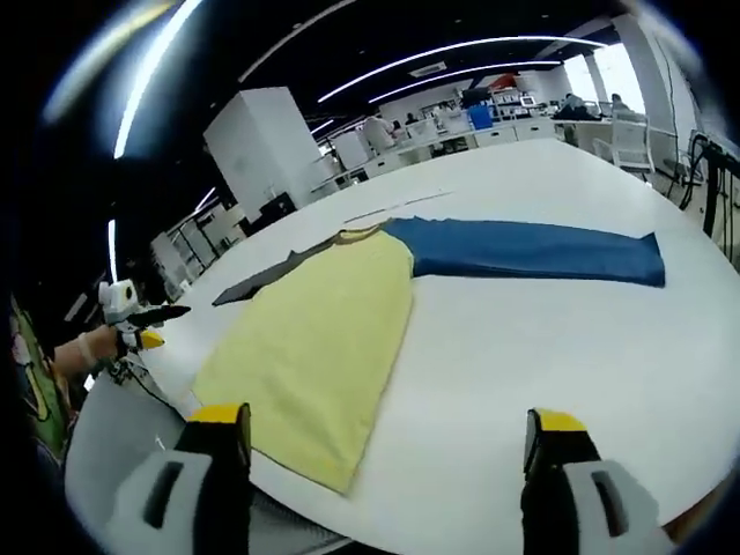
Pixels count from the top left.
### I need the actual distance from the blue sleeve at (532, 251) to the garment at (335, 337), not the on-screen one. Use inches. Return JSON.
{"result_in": 9.1}

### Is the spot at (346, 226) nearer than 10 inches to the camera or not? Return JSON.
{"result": false}

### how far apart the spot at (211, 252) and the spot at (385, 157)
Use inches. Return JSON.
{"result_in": 194.1}

